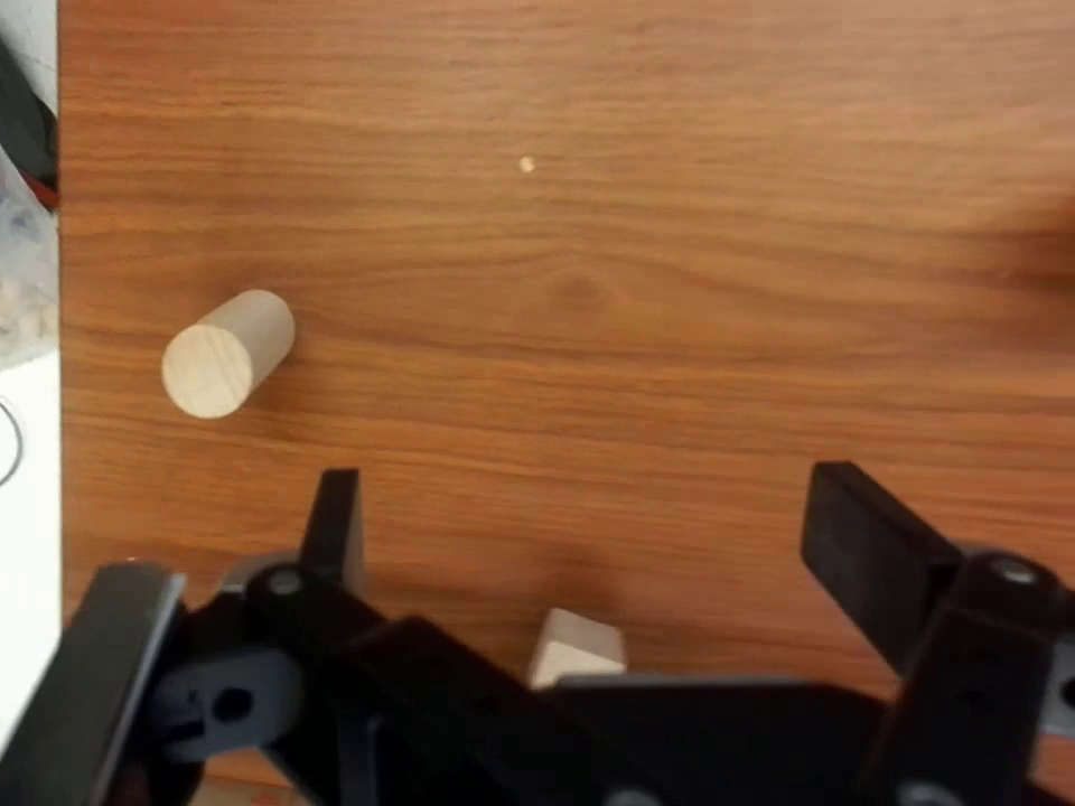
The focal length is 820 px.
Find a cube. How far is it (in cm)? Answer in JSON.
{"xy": [579, 647], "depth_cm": 30.6}
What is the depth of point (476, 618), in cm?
33.9
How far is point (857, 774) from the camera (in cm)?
7.7
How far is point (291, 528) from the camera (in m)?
0.346
